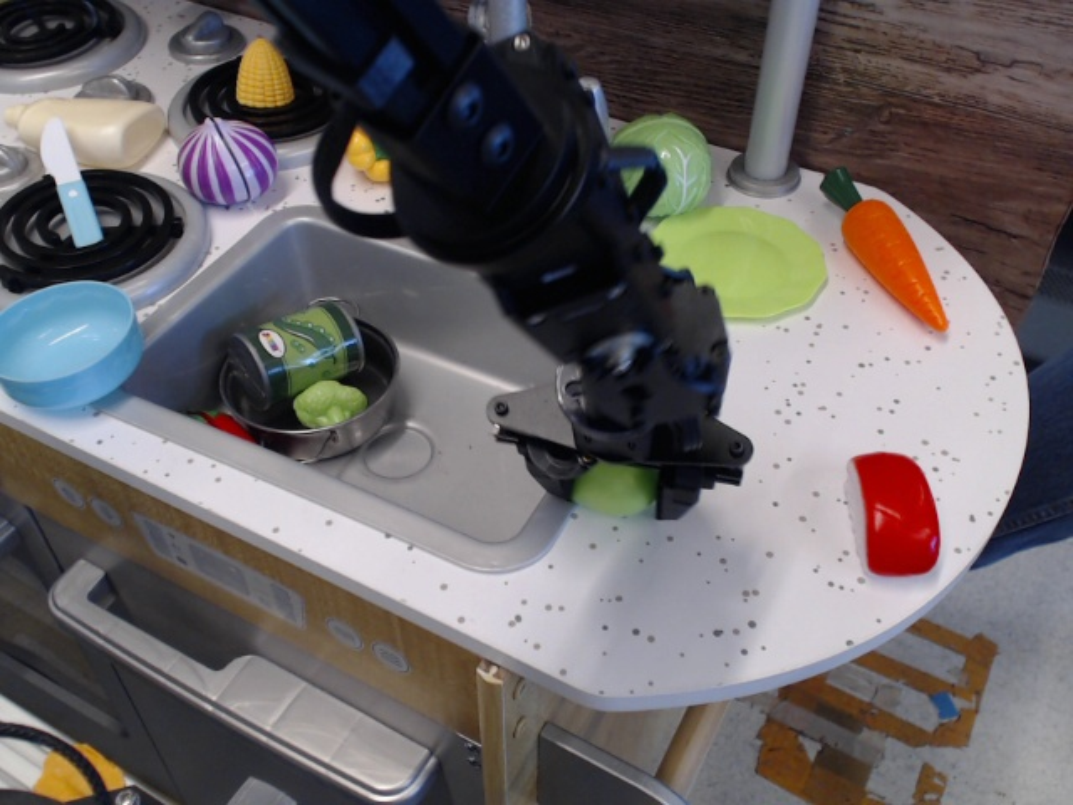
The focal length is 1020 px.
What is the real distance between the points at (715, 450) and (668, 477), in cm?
2.5
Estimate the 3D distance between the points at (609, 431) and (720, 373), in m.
0.044
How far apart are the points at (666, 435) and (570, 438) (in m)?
0.036
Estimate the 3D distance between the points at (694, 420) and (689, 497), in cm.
3.3
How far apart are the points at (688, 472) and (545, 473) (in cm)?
5.8
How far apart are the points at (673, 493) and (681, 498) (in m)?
0.006
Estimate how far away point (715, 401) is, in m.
0.326
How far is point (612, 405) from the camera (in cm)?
30.6
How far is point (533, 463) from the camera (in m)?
0.403
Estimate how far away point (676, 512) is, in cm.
42.4
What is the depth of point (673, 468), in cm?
39.9
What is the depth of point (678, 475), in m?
0.394
